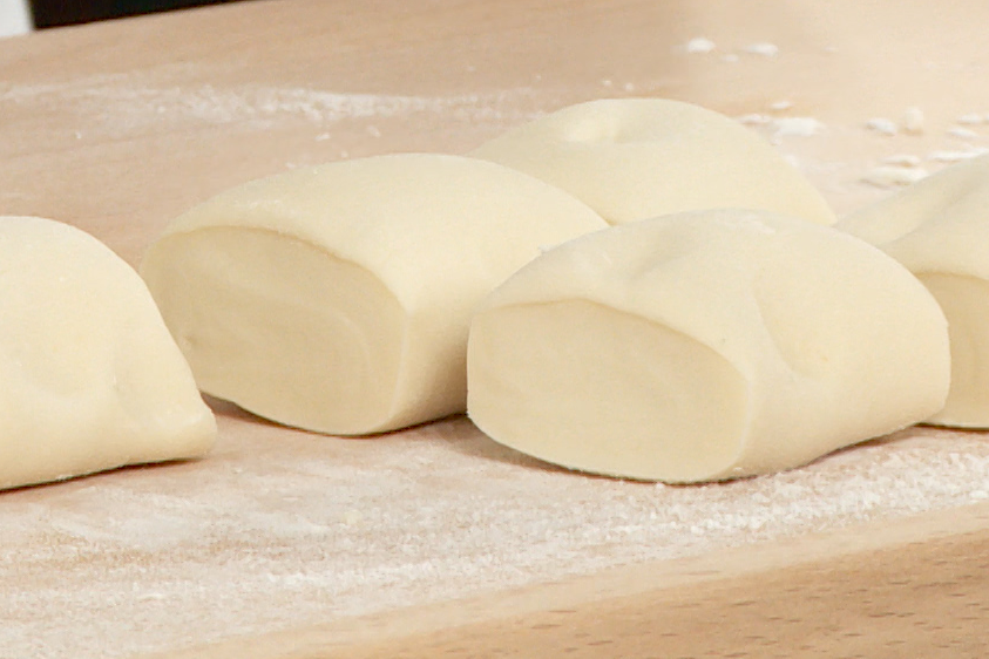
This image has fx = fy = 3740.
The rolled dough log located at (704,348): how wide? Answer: 4.2 centimetres
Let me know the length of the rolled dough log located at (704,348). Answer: 7.5 centimetres
